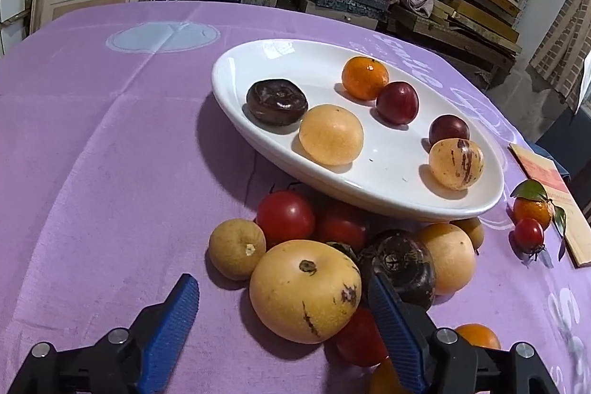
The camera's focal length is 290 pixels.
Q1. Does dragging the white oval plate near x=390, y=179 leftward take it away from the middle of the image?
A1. no

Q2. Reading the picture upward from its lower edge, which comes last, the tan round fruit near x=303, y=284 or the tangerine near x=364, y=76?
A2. the tangerine

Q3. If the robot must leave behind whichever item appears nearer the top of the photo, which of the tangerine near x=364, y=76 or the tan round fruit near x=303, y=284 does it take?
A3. the tan round fruit

